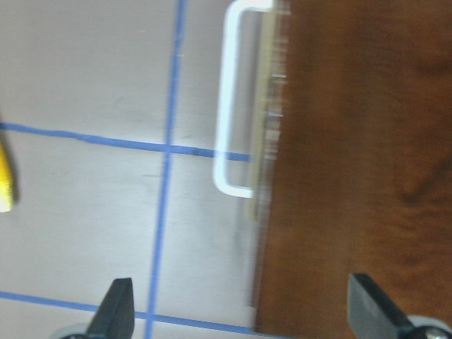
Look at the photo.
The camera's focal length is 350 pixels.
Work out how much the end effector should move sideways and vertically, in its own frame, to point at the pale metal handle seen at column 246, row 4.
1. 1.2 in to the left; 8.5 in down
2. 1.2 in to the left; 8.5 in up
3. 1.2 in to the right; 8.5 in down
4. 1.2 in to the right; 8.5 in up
4. 1.2 in to the right; 8.5 in up
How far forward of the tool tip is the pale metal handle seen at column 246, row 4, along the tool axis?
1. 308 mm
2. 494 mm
1. 308 mm
